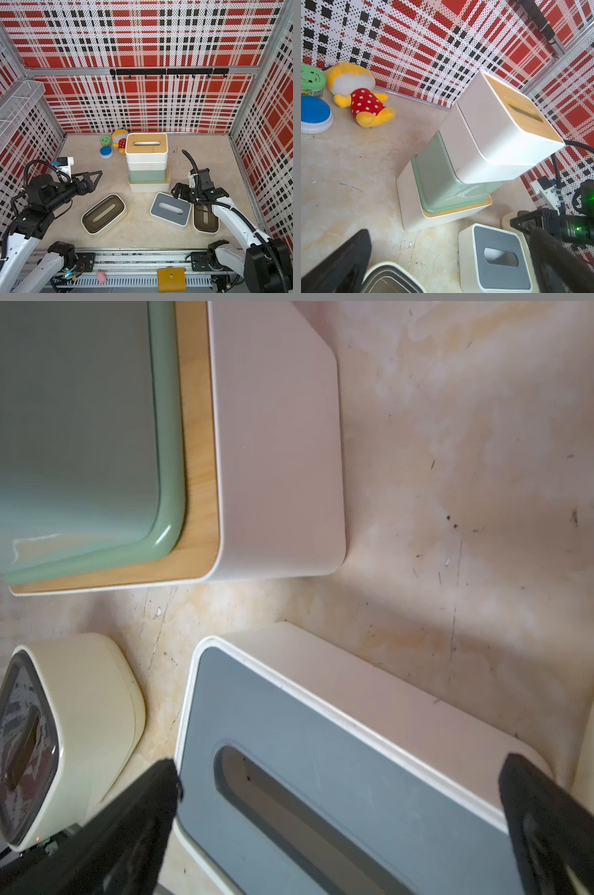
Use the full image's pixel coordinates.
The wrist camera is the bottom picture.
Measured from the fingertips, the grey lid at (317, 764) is 0.06 m away.
